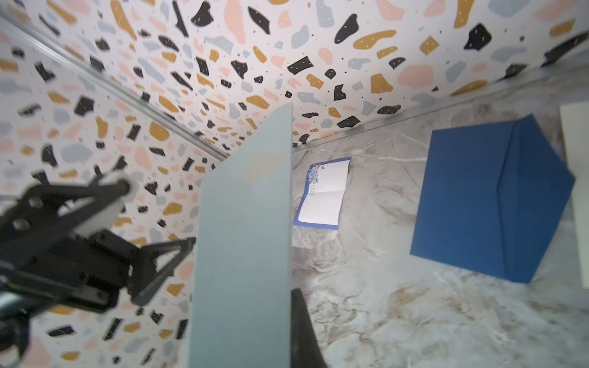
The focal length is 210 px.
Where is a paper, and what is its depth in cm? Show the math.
Location: (317, 213)
Endpoints: (315, 227), (327, 161)
Size in the image = sqrt((327 - 315)^2 + (227 - 161)^2) = 67 px
Actual size ≈ 16.1 cm
Distance = focal length * actual size / size in the image = 210 * 16.1 / 67 = 50.5 cm
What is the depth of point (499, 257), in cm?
25.7
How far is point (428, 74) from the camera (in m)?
0.38
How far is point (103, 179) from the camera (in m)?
0.18
